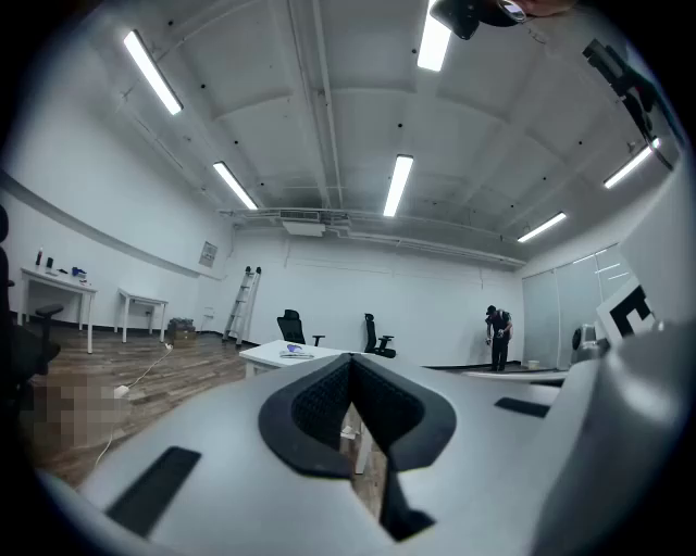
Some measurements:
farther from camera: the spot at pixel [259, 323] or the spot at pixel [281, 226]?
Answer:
the spot at pixel [281, 226]
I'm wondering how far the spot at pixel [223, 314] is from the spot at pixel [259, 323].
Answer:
1.06 m
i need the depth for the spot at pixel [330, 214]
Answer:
3.37 m
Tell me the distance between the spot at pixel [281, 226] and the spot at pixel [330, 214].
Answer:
1.47 m
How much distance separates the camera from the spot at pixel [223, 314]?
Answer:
3.45 m
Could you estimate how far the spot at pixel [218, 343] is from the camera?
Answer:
2.77 m
